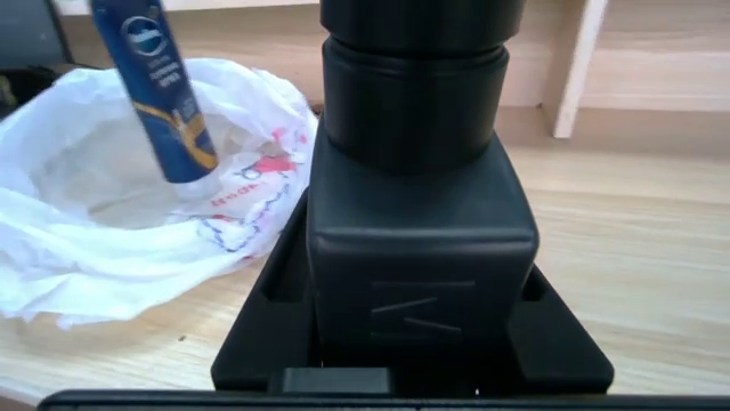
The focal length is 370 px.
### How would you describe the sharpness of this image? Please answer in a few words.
Soft and somewhat blurry

### What distance separates the bottle at (162,96) from the camera?
32.3 centimeters

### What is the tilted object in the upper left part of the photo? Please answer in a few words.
A dark blue bottle or canister

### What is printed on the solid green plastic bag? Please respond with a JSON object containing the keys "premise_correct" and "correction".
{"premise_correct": false, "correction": "The plastic bag is not green; it is white with some red and blue printing."}

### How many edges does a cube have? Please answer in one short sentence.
A cube has twelve edges.

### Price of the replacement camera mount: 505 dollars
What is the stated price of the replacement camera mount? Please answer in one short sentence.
The stated price of the replacement camera mount is 505 dollars.

